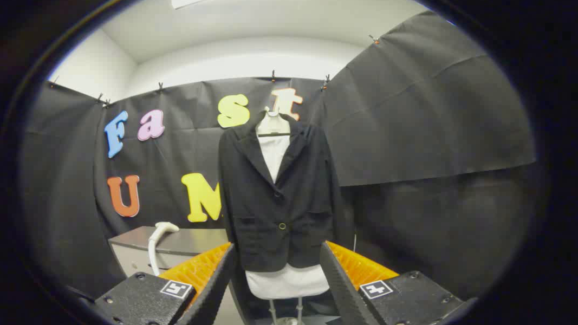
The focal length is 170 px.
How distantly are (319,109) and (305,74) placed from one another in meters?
0.345

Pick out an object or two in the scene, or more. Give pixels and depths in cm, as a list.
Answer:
- black jacket (279, 195): 55.2 cm
- white skirt (286, 281): 46.0 cm
- grey bench (184, 241): 49.7 cm

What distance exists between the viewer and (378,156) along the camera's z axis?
650mm

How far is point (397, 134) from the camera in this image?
21.58 inches

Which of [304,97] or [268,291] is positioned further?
[304,97]

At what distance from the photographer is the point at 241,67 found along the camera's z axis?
3.257ft

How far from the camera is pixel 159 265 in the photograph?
1.171 feet

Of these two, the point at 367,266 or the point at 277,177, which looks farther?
the point at 277,177

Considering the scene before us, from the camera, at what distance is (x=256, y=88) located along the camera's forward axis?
3.256 ft

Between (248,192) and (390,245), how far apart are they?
0.646 metres

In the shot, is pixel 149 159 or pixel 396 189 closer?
pixel 396 189

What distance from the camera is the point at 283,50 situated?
109.7cm

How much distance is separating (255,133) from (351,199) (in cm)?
61.4

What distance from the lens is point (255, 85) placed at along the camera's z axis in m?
0.994

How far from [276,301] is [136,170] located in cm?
114.1

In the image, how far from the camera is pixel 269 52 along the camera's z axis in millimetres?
1065

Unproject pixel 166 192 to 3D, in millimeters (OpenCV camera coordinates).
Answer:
(-672, 172, 773)

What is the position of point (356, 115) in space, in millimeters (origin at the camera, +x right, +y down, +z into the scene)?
(321, -262, 766)
